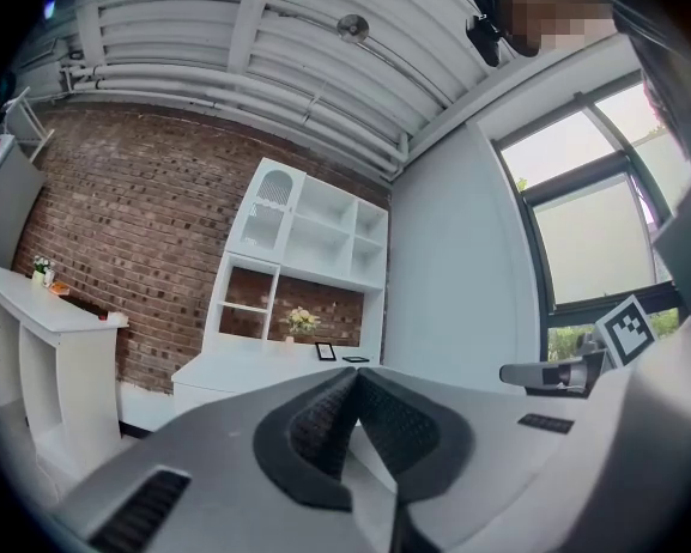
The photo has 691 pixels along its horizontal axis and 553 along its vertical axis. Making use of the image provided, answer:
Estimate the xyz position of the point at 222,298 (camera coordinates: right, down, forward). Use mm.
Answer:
(-651, 117, 854)

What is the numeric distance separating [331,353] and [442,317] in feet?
2.541

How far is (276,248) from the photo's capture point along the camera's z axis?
2.988 ft

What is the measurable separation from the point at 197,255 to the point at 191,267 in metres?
0.084

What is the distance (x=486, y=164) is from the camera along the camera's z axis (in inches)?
36.85

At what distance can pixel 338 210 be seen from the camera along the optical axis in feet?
4.499

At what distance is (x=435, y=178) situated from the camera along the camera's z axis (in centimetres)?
139.2

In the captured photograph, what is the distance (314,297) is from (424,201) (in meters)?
1.261

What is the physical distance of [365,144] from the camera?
4.952 ft

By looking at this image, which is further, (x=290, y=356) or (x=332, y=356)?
(x=332, y=356)

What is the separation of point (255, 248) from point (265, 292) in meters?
0.379

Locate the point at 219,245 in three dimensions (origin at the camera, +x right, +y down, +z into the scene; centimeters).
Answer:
(-82.0, -19.7, 104.5)

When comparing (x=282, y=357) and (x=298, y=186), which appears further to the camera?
(x=298, y=186)

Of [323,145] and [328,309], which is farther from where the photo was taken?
[323,145]

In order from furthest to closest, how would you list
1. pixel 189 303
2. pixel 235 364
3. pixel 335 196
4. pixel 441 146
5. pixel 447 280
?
pixel 441 146, pixel 335 196, pixel 447 280, pixel 189 303, pixel 235 364

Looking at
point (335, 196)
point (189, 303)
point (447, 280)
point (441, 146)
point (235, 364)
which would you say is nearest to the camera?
point (235, 364)

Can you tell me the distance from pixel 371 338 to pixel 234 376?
0.873 meters

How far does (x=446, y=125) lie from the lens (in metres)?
1.199

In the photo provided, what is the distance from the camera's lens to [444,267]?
117.2cm

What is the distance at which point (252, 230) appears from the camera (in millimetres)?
882

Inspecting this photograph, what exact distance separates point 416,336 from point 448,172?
138.1 cm

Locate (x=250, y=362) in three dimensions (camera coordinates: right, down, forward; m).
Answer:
(-0.438, 0.394, 0.741)

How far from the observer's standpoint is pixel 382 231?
134.9 cm
